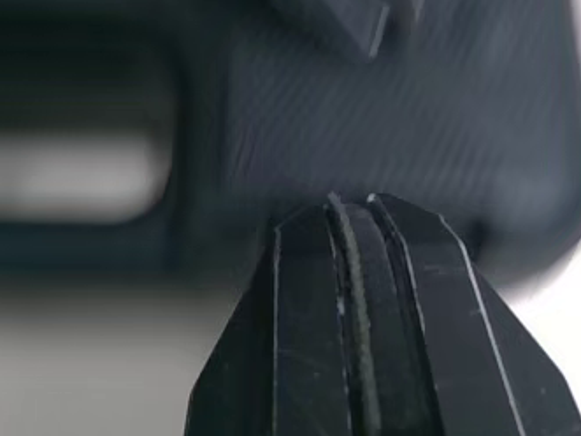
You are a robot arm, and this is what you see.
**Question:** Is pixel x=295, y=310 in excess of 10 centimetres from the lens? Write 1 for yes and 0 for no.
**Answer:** 0

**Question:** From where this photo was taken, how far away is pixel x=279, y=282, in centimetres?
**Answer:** about 6.9 centimetres

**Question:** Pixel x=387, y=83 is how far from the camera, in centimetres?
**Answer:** about 9.4 centimetres

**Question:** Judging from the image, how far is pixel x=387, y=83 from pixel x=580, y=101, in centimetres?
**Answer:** about 3.3 centimetres

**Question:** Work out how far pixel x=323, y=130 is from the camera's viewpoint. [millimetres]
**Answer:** about 93 millimetres

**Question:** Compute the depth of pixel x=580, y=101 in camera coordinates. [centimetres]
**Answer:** about 10.3 centimetres

